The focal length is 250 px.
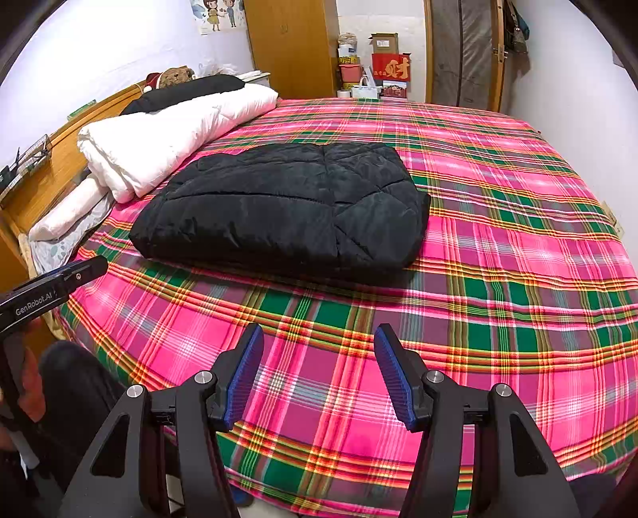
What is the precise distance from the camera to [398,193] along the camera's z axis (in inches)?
12.04

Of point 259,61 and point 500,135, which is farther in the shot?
point 259,61

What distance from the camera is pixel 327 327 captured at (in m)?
0.290

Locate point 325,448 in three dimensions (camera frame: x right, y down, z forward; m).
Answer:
(0.010, 0.184, 0.201)

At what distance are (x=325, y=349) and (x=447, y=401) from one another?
0.219m

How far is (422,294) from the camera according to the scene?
0.300m

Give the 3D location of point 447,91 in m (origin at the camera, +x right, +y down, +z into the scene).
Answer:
(1.554, -2.092, 2.019)

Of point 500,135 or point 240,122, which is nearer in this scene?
point 500,135

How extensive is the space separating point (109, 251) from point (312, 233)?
21.96 inches

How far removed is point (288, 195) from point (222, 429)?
276mm

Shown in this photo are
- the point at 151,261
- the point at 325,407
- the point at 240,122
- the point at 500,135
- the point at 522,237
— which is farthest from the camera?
the point at 240,122

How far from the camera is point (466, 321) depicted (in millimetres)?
262

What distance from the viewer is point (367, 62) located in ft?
5.971

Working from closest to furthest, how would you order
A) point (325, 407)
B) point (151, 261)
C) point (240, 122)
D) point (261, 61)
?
point (325, 407) < point (151, 261) < point (240, 122) < point (261, 61)

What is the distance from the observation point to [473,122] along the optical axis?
28.43 inches

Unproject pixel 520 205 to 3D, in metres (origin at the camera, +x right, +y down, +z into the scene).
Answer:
(0.445, -0.136, 0.383)

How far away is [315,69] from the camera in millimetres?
1763

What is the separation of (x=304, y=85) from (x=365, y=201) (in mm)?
2371

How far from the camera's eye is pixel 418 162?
52.3 centimetres

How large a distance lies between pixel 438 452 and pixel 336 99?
4.533ft

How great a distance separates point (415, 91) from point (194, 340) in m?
2.926

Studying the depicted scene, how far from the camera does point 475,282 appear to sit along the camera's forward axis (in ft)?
0.973
